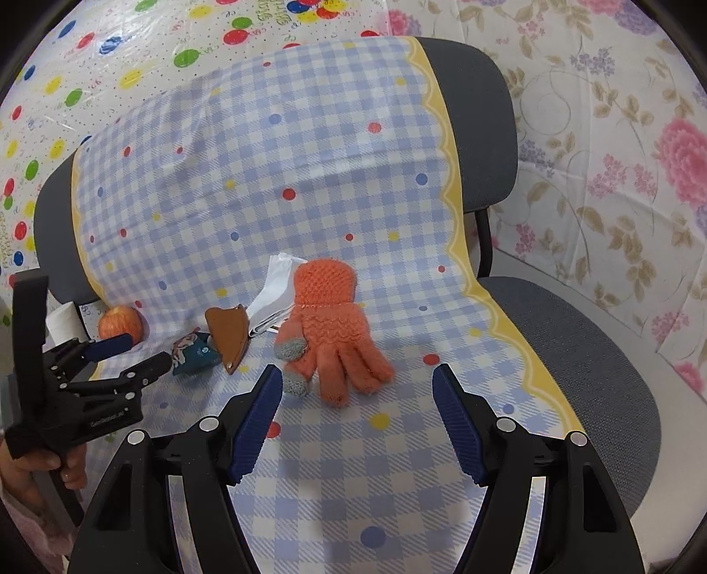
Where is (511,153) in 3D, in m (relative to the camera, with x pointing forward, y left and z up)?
(0.286, -0.209, 0.199)

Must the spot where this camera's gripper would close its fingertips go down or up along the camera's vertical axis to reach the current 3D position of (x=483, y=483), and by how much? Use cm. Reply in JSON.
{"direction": "down", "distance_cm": 1.7}

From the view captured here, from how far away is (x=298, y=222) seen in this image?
1.045 feet

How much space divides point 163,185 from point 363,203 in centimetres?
25.9

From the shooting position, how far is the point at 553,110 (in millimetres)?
252

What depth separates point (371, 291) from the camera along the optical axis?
1.125 ft

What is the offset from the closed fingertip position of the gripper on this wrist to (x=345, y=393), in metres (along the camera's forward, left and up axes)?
(0.078, 0.010, -0.037)

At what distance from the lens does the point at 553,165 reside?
0.30 m

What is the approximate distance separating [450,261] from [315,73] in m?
0.30

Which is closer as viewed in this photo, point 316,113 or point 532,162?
point 316,113

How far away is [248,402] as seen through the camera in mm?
86

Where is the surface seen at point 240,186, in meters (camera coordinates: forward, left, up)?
(0.286, 0.139, 0.138)

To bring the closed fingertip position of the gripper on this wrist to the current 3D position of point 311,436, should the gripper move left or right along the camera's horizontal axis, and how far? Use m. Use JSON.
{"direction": "left", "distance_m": 0.034}

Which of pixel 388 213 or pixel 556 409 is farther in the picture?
pixel 388 213

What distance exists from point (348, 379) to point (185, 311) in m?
0.28

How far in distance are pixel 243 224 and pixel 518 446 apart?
34.2cm

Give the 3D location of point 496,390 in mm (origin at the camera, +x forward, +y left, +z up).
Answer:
(194, -114, -73)

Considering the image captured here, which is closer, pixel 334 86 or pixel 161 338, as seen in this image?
pixel 334 86

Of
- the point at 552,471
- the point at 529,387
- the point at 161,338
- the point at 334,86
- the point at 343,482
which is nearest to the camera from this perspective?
the point at 552,471

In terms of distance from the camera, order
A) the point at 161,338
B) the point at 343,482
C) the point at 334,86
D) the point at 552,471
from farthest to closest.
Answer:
the point at 161,338 → the point at 334,86 → the point at 343,482 → the point at 552,471

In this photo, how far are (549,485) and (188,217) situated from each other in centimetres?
39.5

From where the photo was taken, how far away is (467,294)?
1.020 ft

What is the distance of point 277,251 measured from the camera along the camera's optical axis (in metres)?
0.33

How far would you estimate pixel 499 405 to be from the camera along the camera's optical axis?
0.18 m

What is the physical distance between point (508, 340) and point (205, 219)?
37.2 cm

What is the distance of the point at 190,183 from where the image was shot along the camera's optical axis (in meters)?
0.27

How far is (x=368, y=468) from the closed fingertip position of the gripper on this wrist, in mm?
83
